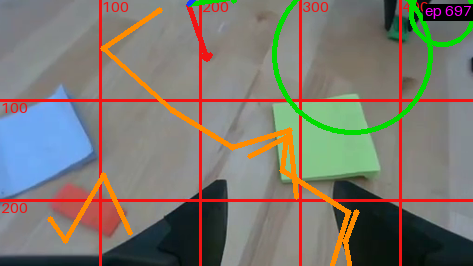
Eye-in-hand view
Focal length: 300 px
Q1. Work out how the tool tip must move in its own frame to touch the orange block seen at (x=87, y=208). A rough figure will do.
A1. Travel 13 cm to the left, 6 cm down and 8 cm forward.

